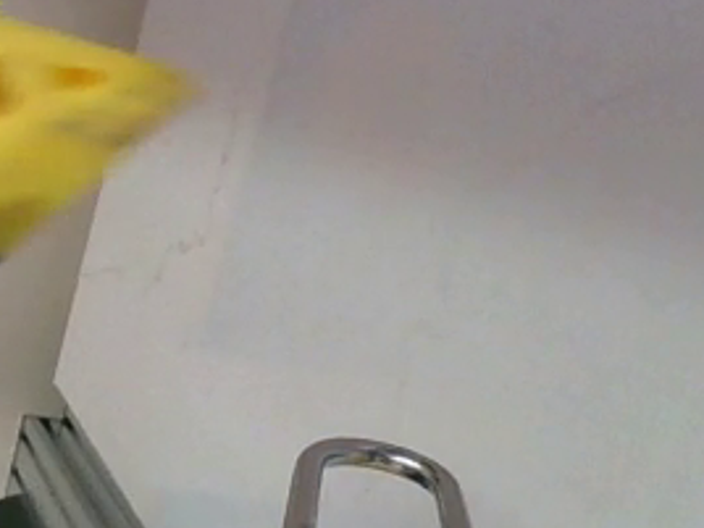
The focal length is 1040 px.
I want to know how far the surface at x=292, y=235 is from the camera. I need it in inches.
About 18in from the camera.

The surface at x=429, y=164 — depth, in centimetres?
About 37cm from the camera.

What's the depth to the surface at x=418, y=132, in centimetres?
38cm.

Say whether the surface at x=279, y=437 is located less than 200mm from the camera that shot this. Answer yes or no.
No.

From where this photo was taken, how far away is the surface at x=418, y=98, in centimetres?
The surface at x=418, y=98 sits about 39cm away.

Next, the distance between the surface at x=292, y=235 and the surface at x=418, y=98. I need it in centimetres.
It's about 9cm.

